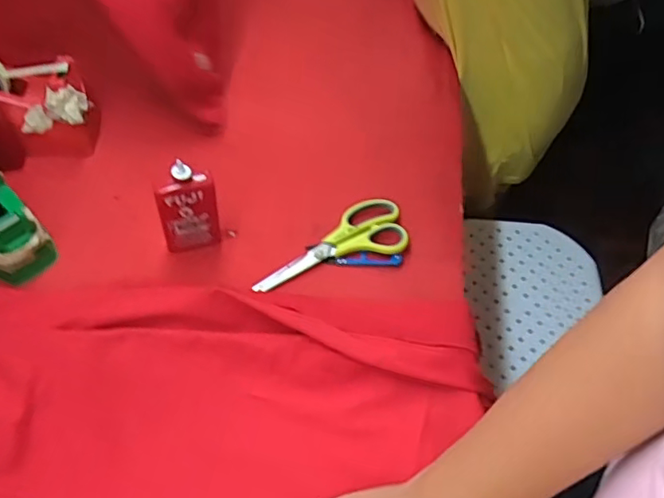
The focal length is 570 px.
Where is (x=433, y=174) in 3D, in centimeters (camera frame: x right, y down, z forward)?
(12.4, -9.1, 69.9)

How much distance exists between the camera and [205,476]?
18.11 inches

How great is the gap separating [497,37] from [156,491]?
28.10 inches

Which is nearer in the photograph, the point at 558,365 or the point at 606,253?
the point at 558,365

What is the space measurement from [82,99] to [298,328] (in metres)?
0.363

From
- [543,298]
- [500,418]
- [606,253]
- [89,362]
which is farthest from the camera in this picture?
[606,253]

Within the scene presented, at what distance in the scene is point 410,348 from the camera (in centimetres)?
52.6

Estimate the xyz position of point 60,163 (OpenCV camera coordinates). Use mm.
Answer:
(-315, -100, 665)

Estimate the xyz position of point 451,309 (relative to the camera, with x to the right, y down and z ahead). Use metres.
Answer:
(0.125, 0.063, 0.597)

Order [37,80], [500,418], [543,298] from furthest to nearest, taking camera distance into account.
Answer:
[543,298] > [37,80] > [500,418]

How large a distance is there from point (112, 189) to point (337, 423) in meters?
0.377

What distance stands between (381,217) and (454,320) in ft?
0.456

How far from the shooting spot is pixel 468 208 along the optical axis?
0.987 meters

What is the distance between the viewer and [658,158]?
1776 millimetres

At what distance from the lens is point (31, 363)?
18.50 inches

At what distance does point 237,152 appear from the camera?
2.214ft

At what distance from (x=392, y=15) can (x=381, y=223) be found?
34.1 cm

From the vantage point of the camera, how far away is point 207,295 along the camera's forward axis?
0.512 metres

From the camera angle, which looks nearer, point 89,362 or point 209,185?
point 89,362

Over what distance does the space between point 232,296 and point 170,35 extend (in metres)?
0.332

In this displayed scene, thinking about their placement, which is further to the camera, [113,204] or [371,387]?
[113,204]

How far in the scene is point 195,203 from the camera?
55.3cm

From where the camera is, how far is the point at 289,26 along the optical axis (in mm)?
729
